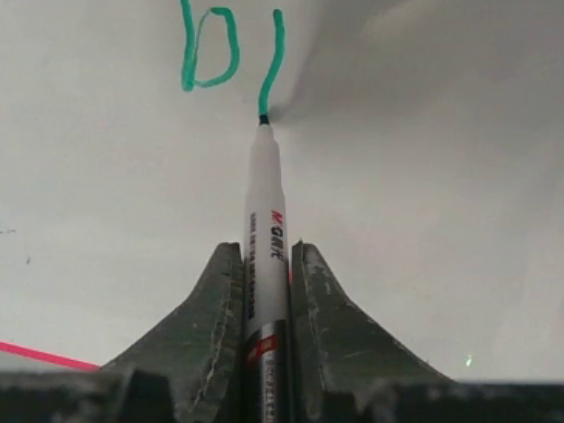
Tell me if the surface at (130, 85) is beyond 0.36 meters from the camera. No
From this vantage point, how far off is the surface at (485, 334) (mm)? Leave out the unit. 243
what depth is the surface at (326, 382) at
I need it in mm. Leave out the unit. 74
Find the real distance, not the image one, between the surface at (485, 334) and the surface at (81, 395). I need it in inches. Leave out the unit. 9.0
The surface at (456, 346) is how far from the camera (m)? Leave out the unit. 0.250
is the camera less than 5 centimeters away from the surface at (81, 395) Yes
